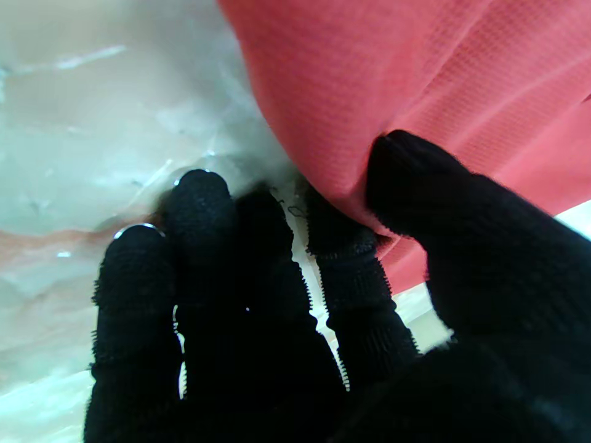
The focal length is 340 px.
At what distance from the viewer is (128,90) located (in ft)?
0.232

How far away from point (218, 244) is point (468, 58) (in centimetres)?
8.7

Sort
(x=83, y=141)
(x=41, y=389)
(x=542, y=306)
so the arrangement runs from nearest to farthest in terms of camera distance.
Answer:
(x=542, y=306) → (x=83, y=141) → (x=41, y=389)

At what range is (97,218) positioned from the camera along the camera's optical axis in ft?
0.296

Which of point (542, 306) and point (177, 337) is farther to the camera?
point (177, 337)

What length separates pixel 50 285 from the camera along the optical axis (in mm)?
100

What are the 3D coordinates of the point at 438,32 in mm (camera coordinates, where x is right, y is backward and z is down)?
(32, -74, -42)

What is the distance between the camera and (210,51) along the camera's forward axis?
0.239 ft

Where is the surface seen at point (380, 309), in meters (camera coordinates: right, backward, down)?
(0.026, -0.104, 0.027)

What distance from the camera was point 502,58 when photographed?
98 mm

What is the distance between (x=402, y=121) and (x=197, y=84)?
5.8 centimetres

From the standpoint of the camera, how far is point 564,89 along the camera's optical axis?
0.418 feet

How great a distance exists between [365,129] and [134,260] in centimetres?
6.3

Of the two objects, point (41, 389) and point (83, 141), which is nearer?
point (83, 141)

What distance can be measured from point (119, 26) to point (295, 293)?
79 mm

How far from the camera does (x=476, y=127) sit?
0.394 feet

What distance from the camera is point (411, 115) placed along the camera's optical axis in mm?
99

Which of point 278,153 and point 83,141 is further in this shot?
point 278,153

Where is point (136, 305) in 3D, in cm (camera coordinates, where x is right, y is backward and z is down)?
(-3.8, -8.1, 2.0)

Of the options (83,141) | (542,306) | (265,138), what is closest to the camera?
(542,306)

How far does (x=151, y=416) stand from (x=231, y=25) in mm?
87

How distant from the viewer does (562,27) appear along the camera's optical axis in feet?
0.329

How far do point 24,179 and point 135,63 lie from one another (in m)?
0.036
